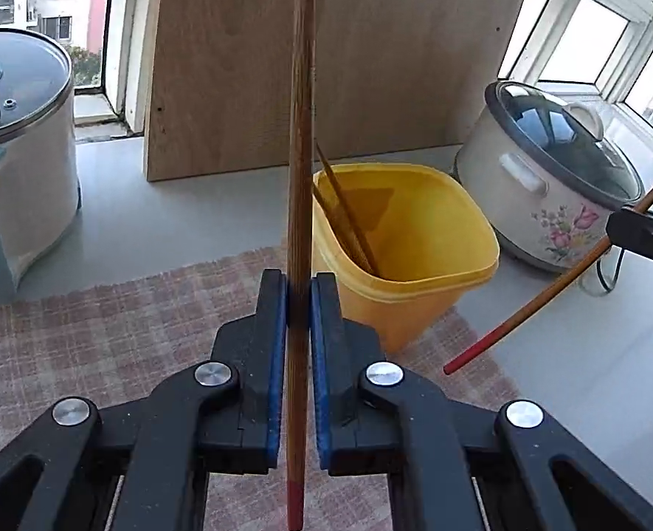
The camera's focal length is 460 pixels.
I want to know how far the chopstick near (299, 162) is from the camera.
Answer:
Roughly 12.0 centimetres.
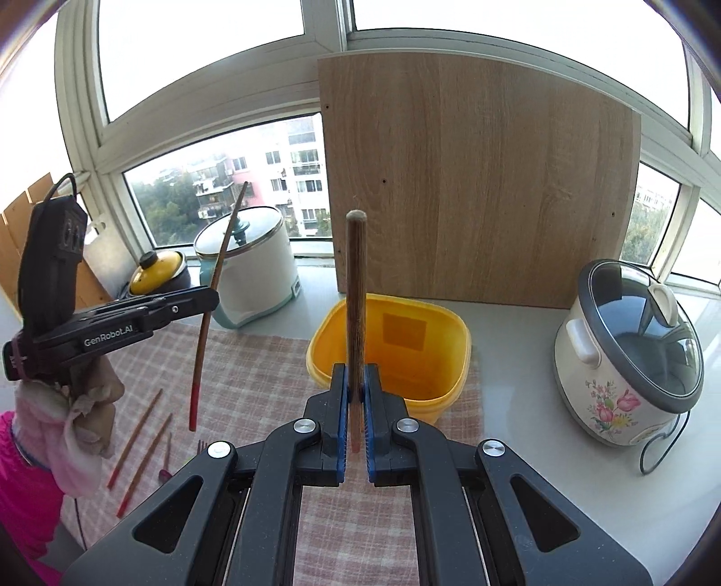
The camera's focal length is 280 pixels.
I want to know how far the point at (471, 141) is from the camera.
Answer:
Roughly 32.3 centimetres.
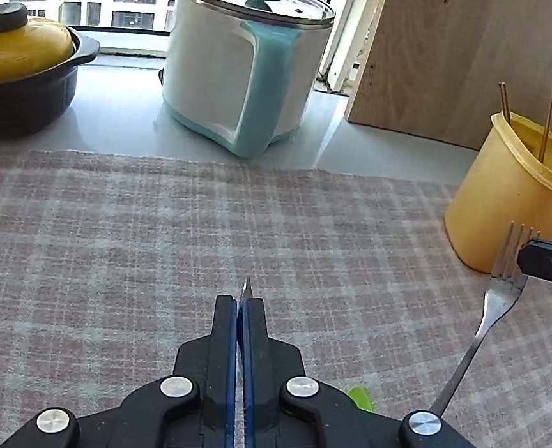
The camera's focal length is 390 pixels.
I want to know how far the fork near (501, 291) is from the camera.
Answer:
Roughly 21.3 centimetres.
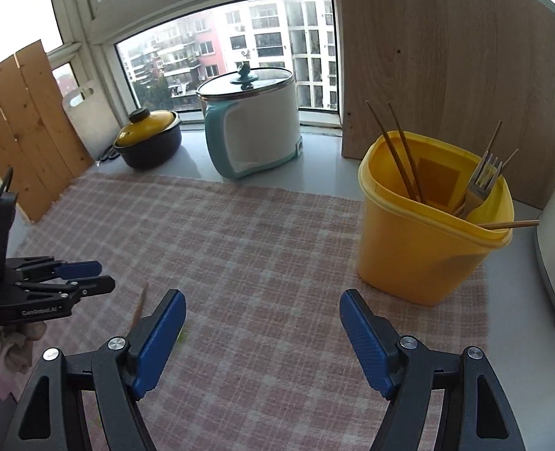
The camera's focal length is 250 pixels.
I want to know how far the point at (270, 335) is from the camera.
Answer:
Roughly 24.5 centimetres.
